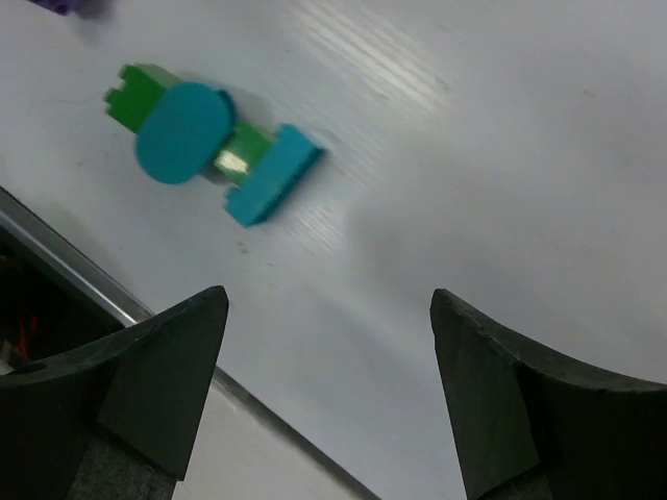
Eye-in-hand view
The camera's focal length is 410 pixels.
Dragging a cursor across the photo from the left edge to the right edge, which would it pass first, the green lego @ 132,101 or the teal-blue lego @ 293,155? the green lego
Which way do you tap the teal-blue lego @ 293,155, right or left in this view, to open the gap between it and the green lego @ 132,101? right
